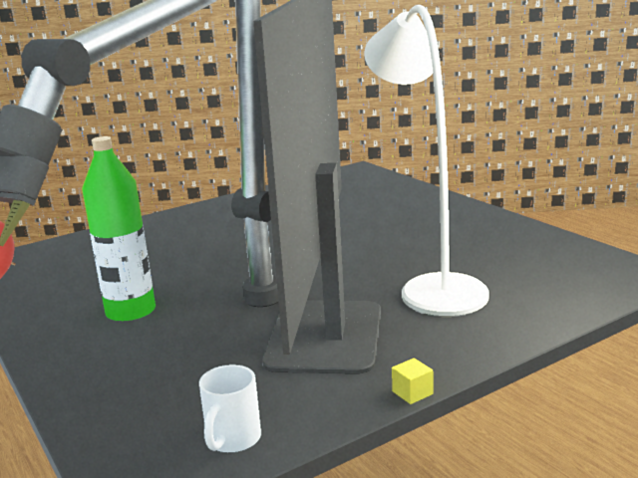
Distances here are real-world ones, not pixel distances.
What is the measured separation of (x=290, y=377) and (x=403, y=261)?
17.54 inches

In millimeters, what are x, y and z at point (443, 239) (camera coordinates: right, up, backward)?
(207, -1, -1266)

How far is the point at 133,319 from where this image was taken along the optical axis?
130.5 centimetres

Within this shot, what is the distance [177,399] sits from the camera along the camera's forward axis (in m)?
1.069

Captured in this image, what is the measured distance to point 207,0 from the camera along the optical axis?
1074mm

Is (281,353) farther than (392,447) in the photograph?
No

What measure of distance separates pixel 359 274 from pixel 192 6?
1.957 feet

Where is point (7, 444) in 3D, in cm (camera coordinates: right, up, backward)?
(-104.0, -68.7, -251.8)

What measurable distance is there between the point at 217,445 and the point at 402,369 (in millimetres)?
271

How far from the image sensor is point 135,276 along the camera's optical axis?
1.283 m

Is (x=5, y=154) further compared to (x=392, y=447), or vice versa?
(x=392, y=447)

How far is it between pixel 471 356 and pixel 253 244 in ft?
1.338

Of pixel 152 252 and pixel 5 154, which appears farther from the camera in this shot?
pixel 152 252

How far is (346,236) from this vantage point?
160.4 centimetres

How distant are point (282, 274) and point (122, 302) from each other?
21.41 inches

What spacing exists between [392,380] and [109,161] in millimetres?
574

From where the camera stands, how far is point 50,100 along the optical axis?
0.855 m

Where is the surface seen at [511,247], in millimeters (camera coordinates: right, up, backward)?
(380, -17, -1498)

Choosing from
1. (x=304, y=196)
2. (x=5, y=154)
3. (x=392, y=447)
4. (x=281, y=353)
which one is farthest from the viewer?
(x=392, y=447)

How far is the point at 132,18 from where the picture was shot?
0.953m

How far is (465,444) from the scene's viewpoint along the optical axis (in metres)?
2.380

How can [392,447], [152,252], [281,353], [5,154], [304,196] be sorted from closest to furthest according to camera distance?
1. [5,154]
2. [304,196]
3. [281,353]
4. [152,252]
5. [392,447]

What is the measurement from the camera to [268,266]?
131.3 cm
